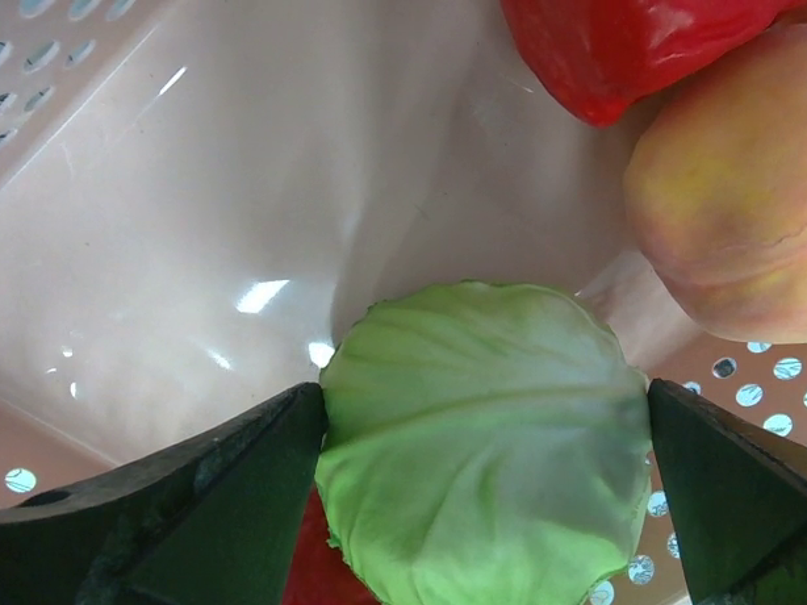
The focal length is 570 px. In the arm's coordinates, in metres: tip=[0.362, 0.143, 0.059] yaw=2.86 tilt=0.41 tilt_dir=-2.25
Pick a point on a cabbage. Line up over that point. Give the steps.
Cabbage: pixel (484, 467)
Where the gripper would land: (484, 392)
Offset right in the picture ≈ -0.004 m
Offset up in the picture ≈ 0.000 m
Picture right, in the arm's axes = (cos(yaw), sin(yaw)) = (cos(2.86), sin(2.86)) = (-0.961, 0.278)
Picture up, in the arm's axes = (-sin(yaw), cos(yaw)) = (-0.278, -0.961)
Move = offset right × picture right + offset up × picture up = -0.004 × (-0.961, 0.278) + 0.000 × (-0.278, -0.961) = (0.004, -0.001) m
Target = tip + move = (0.362, 0.143) + (0.004, -0.001) = (0.366, 0.142) m
Distance to move = √(0.004² + (-0.001)²) = 0.004 m
Already lined up (within 0.02 m)? 0.004 < 0.02, so yes
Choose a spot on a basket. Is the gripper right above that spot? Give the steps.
Basket: pixel (221, 167)
Where the gripper would land: (484, 392)
Offset right in the picture ≈ -0.068 m
Offset up in the picture ≈ 0.050 m
Picture right, in the arm's axes = (cos(yaw), sin(yaw)) = (cos(2.86), sin(2.86)) = (-0.961, 0.278)
Picture up, in the arm's axes = (-sin(yaw), cos(yaw)) = (-0.278, -0.961)
Move = offset right × picture right + offset up × picture up = -0.068 × (-0.961, 0.278) + 0.050 × (-0.278, -0.961) = (0.051, -0.067) m
Target = tip + move = (0.362, 0.143) + (0.051, -0.067) = (0.413, 0.076) m
Distance to move = √(0.051² + (-0.067)²) = 0.084 m
Lined up (within 0.02 m)? 0.084 ≥ 0.02, so no
